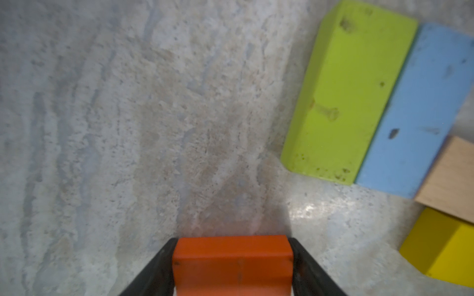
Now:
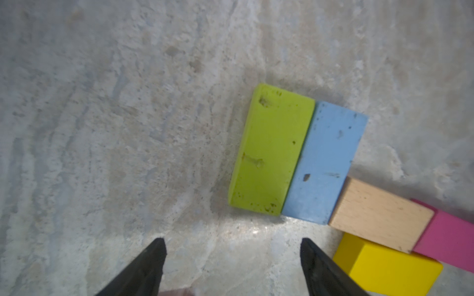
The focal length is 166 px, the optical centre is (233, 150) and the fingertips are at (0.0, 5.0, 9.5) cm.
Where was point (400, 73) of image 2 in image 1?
out of view
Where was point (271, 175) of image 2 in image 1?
[346, 131]
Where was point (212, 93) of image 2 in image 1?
[266, 29]
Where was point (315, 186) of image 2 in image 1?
[404, 145]
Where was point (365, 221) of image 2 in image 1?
[464, 195]
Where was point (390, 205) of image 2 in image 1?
out of view
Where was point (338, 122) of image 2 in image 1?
[448, 53]
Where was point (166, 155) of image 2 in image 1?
[207, 113]
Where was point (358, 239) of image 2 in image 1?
[451, 219]
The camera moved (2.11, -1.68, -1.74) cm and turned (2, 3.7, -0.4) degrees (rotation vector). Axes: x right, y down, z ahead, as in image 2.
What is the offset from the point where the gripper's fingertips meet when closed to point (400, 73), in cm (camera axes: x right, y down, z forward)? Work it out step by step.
Same point in image 1: out of view, so can't triangulate
Depth by eye ≈ 9.4 cm
Right of the camera ≈ 9.5 cm
Down from the camera ≈ -4.1 cm
From the fingertips = (right, down, depth) − fingertips = (9.5, -4.1, 9.4) − (0.0, 5.0, 9.5) = (9.5, -9.1, -0.1) cm
Is that point where the fingertips would close? no
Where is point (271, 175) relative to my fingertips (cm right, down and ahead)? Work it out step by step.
Same point in image 1: (346, 131)
Lens distortion: small
With the camera's turn undone = (346, 131) rotated by (-2, -3.7, 0.4) degrees = (331, 138)
Shift in x = 331 − 271 = 60 px
Pixels from centre = 331 − 233 = 98 px
Depth = (focal length × move right − pixels from centre × move ahead) ÷ shift = (166 × 2.11 − 98 × (-1.74)) ÷ 60 = (350.26 − (-170.52)) ÷ 60 = 520.78 ÷ 60 = 8.7 cm
Right of the camera = (x − centre x) × depth ÷ focal length = (271 − 233) × 8.7 ÷ 166 = 2.0 cm
Down from the camera = (y − centre y) × depth ÷ focal length = (175 − 150) × 8.7 ÷ 166 = 1.3 cm
From the fingertips = (right, down, depth) − fingertips = (2.0, 1.3, 8.7) − (0.0, 5.0, 9.5) = (2.0, -3.7, -0.8) cm
Is that point where the fingertips would close? no
